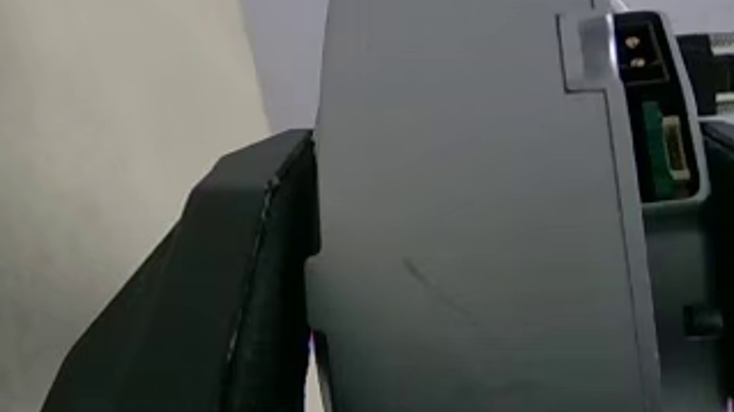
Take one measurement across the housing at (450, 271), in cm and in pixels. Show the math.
Real size ≈ 2.9 cm
Endpoints: (309, 291), (644, 246)
Size in pixels = √((644 - 309)² + (291 - 246)²) = 338 px
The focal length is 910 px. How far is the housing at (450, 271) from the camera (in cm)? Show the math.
Depth = focal length · real size / size in pixels = 910 · 2.9 / 338 = 7.8 cm
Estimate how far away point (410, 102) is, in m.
0.089
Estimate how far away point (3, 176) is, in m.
0.264
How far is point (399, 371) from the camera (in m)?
0.077
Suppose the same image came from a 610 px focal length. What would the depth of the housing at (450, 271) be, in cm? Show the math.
Depth = focal length · real size / size in pixels = 610 · 2.9 / 338 = 5.2 cm
